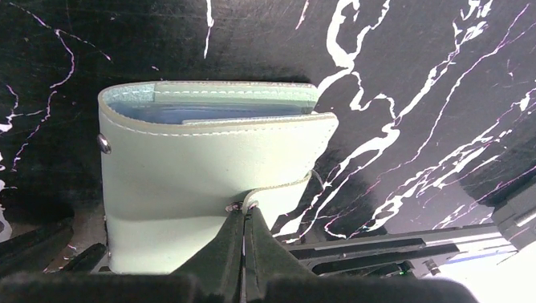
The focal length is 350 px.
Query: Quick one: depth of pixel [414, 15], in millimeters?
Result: 123 millimeters
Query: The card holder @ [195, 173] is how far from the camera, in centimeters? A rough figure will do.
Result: 12 centimeters
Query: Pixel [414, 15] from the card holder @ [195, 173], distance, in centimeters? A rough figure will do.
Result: 9 centimeters
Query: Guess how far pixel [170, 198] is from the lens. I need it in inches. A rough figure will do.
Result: 5 inches
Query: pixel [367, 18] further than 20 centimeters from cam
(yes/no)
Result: no
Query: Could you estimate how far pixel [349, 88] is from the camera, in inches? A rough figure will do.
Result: 5 inches
